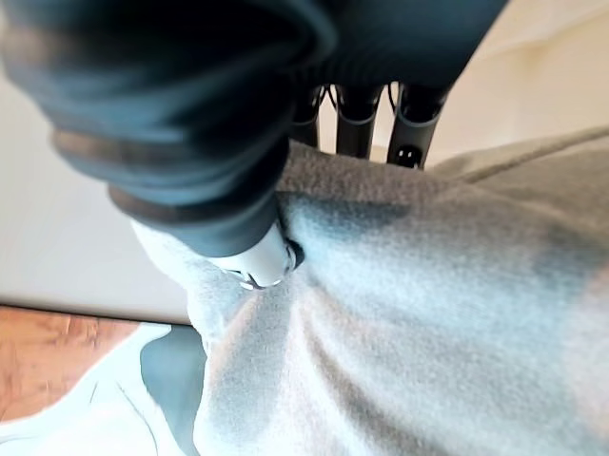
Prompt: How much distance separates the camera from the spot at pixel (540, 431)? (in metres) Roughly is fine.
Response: Its depth is about 0.11 metres.

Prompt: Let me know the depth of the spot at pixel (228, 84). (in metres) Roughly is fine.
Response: The camera is 0.04 metres from the spot at pixel (228, 84).

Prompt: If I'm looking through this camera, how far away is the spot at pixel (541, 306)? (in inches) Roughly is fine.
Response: Its depth is about 4 inches.

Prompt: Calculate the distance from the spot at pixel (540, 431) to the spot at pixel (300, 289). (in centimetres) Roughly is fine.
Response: My estimate is 10 centimetres.

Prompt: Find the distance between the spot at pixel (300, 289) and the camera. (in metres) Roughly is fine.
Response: Its depth is about 0.14 metres.

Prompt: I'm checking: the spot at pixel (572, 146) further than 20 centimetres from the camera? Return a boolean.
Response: false

